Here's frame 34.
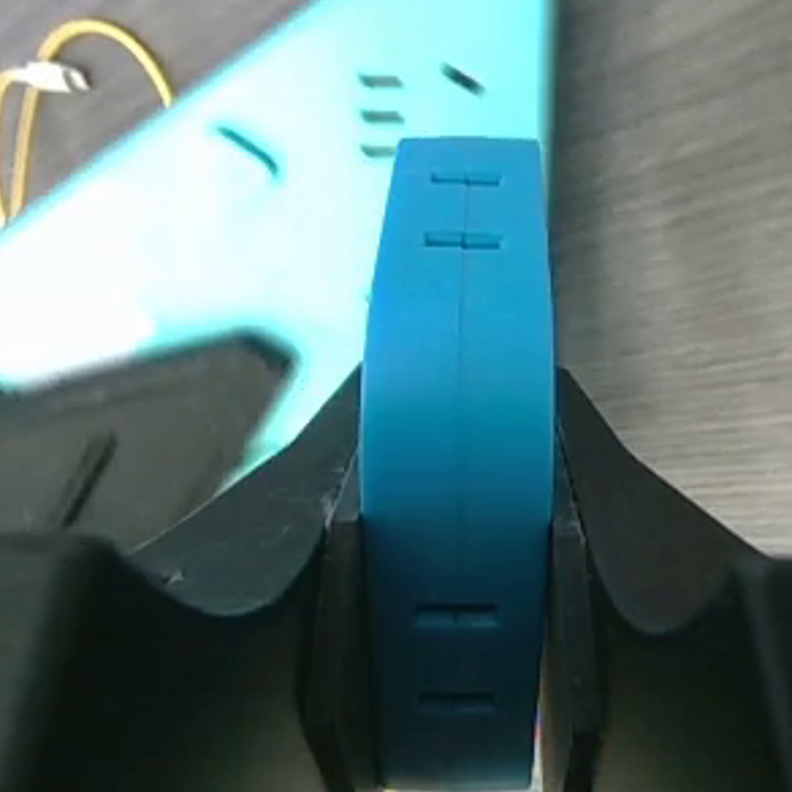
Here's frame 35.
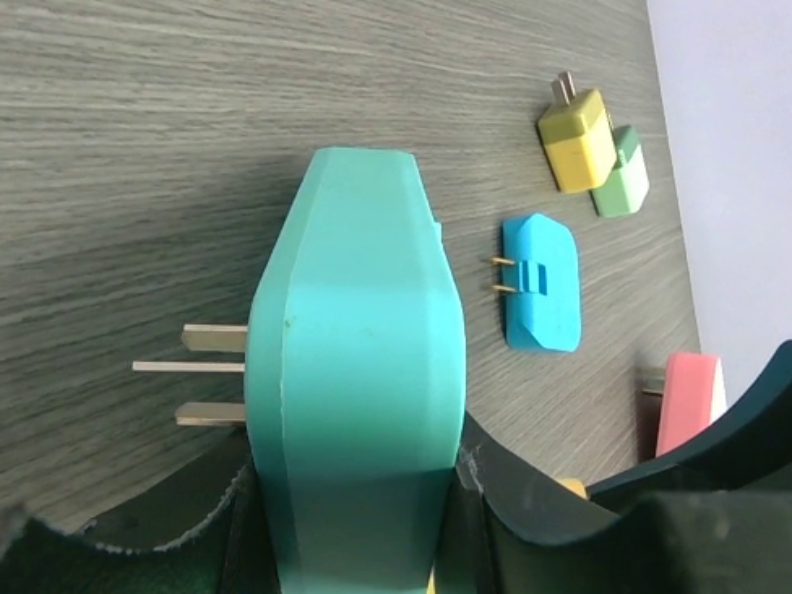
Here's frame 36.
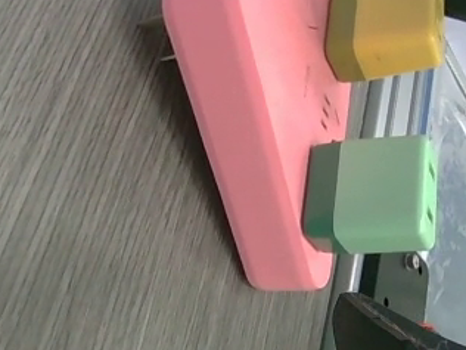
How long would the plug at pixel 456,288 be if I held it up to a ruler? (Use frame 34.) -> 0.069 m
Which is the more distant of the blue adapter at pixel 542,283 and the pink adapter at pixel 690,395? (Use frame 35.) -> the pink adapter
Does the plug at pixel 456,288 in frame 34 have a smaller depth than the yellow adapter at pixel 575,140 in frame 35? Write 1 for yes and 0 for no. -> 1
